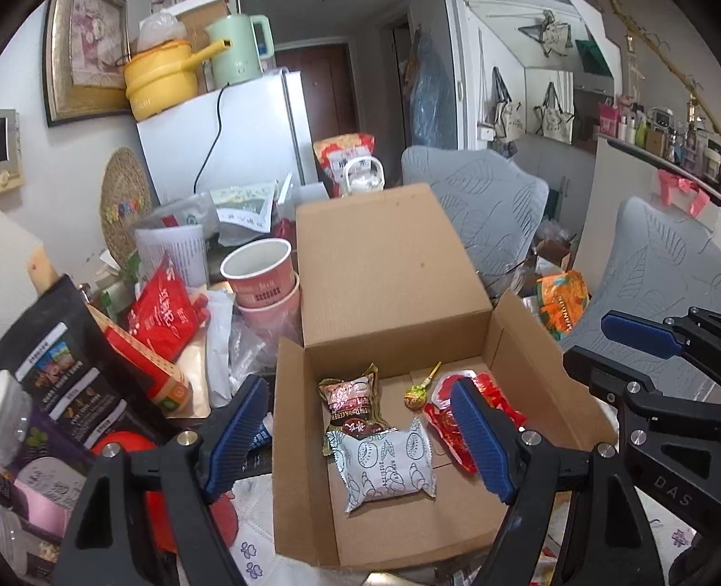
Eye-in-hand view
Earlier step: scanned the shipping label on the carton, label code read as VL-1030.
1. Depth ordering question: the cardboard box @ (395, 274) in front of the point at (458, 444) relative to the camera?
No.
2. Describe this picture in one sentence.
Black gripper jaws with blue pads reach toward a cardboard box holding a lollipop and a few wrapped packets, in a cluttered room with grey-covered chairs and a white fridge behind.
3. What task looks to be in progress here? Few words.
Packing or unpacking snacks
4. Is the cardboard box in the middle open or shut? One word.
Open
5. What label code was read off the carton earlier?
The label code was VL-1030.
